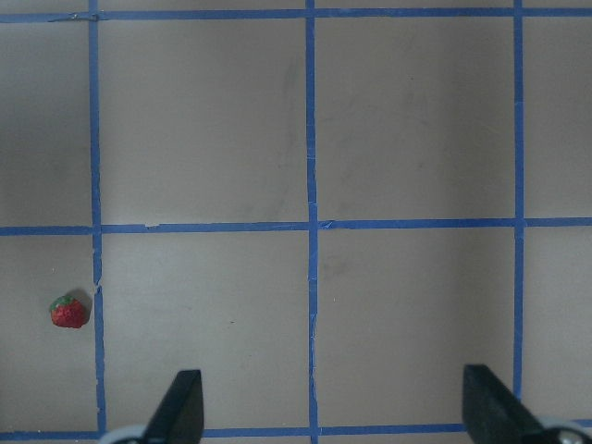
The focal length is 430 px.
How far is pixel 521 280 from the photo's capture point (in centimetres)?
49.8

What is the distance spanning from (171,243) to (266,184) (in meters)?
0.127

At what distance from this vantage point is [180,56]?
18.90 inches

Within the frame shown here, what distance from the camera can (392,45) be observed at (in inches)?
19.07

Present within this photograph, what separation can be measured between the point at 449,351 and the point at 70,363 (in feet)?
1.431

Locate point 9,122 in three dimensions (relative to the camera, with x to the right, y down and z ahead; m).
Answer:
(-0.322, -0.113, 0.478)

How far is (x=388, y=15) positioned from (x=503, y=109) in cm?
17.0

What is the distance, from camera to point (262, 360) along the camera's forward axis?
1.624 feet

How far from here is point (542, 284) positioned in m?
0.498

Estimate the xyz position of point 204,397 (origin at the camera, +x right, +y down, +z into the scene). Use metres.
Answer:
(-0.106, 0.201, 0.495)

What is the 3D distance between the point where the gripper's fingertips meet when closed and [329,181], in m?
0.346

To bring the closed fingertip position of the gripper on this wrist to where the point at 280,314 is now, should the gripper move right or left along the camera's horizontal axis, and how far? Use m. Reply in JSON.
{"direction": "left", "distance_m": 0.031}

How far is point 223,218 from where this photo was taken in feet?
1.602

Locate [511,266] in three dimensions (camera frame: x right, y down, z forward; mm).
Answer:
(248, 50, 497)

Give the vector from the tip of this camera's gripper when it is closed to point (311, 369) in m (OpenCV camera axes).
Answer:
(0.004, 0.111, 0.336)

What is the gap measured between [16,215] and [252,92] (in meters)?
0.301

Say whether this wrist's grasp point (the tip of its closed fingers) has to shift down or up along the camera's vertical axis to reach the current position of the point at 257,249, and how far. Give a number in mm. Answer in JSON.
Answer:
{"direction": "up", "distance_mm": 28}

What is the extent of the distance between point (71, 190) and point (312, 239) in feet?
0.909

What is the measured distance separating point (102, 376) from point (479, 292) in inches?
17.53

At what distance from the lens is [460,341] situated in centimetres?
49.9

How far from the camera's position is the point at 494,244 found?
496 mm

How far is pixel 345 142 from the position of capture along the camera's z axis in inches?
19.22
